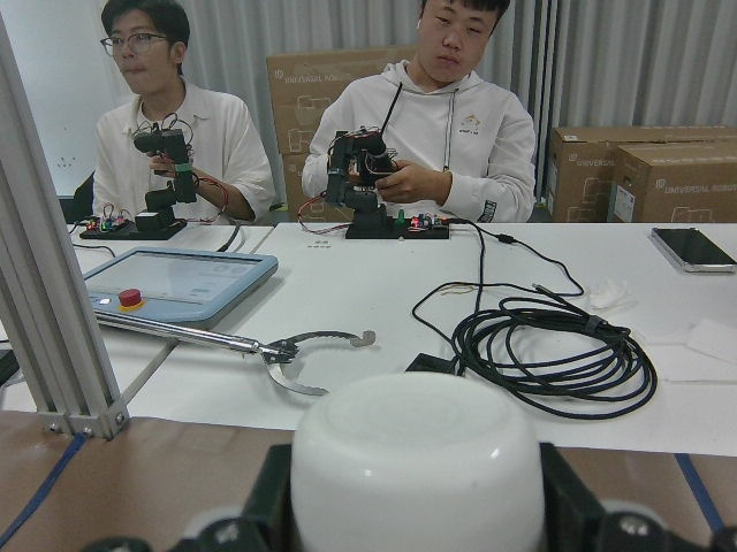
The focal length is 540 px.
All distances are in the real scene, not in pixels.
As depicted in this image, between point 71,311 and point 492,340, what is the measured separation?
45.7cm

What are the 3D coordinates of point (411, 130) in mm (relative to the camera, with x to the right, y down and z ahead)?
(102, -366, 1343)

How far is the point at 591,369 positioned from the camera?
0.61 m

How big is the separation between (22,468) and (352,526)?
42.1 cm

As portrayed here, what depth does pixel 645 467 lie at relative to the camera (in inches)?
15.58

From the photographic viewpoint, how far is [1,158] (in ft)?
1.13

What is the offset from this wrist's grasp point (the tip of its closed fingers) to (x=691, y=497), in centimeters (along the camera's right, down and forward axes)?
(21.1, 9.7, 21.0)

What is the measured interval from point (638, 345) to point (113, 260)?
0.82 metres

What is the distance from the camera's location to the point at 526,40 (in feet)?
9.33

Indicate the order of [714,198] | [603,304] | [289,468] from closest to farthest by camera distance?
[289,468] → [603,304] → [714,198]

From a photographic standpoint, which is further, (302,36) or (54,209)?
(302,36)

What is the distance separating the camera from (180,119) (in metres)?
1.41

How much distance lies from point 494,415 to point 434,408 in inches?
0.63

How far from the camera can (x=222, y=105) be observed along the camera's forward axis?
1.42 metres

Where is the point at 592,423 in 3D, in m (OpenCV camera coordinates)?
(0.227, 0.152, 0.548)

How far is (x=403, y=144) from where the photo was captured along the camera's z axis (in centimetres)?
134.6

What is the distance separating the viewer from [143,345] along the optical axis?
0.72m

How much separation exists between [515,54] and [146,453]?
116.13 inches

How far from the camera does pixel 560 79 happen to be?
2.91 meters

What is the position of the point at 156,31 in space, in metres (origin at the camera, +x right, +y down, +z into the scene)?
(-0.511, -0.582, 1.270)

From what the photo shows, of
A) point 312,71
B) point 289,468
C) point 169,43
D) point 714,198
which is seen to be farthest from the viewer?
point 312,71

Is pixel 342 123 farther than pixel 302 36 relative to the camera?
No

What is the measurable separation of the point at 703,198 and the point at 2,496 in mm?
2617

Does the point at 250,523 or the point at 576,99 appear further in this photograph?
the point at 576,99

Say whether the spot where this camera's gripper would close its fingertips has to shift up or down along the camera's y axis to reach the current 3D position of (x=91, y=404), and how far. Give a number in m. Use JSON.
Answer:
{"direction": "down", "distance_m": 0.046}

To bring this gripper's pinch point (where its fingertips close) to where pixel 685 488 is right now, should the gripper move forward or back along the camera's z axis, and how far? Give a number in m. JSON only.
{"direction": "forward", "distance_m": 0.217}

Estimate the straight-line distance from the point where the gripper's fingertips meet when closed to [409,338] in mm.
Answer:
548
